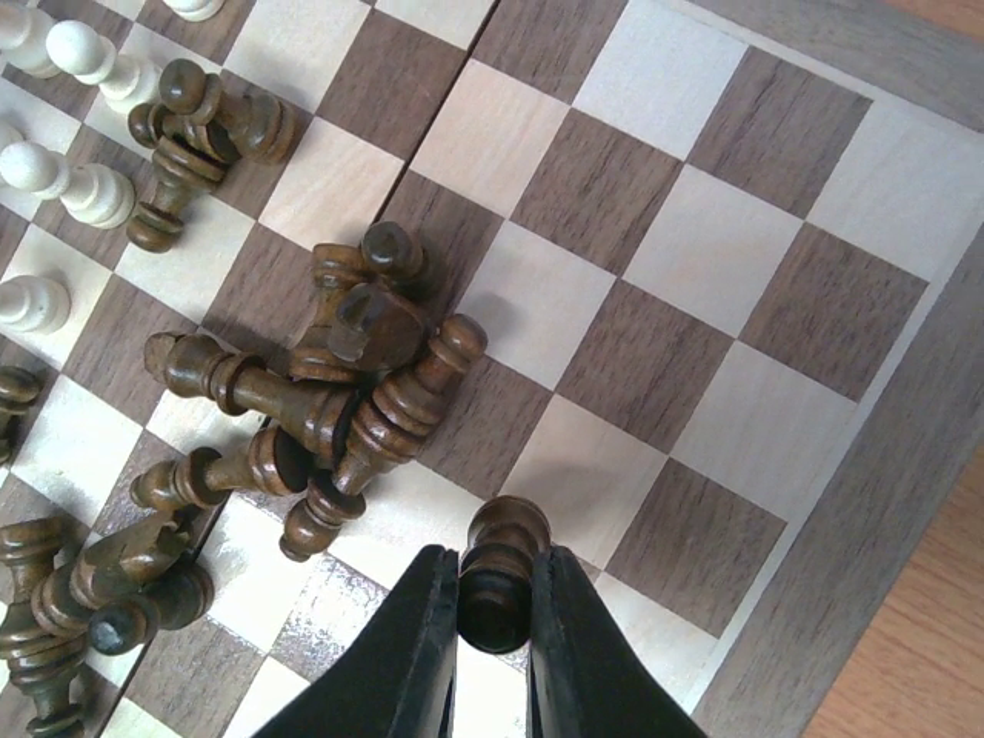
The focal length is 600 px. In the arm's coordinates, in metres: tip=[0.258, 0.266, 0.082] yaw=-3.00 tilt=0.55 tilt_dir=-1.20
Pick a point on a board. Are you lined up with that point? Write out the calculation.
Board: at (723, 246)
Spot straight below the gripper: (500, 571)
Offset right in the image ≈ 0.045 m
Offset up in the image ≈ 0.061 m
Image right, in the arm's axes = (cos(yaw), sin(yaw)) = (cos(-3.00), sin(-3.00)) = (-0.990, -0.141)
Image up, in the arm's axes = (-sin(yaw), cos(yaw)) = (0.141, -0.990)
Move = offset right * image right + offset up * image up = 0.045 * (-0.990, -0.141) + 0.061 * (0.141, -0.990) = (-0.036, -0.067) m
Target = tip + move = (0.258, 0.266) + (-0.036, -0.067) = (0.222, 0.199) m
Length of the move = sqrt((-0.036)^2 + (-0.067)^2) = 0.076 m
Lined up (within 0.02 m)? 0.076 >= 0.02, so no
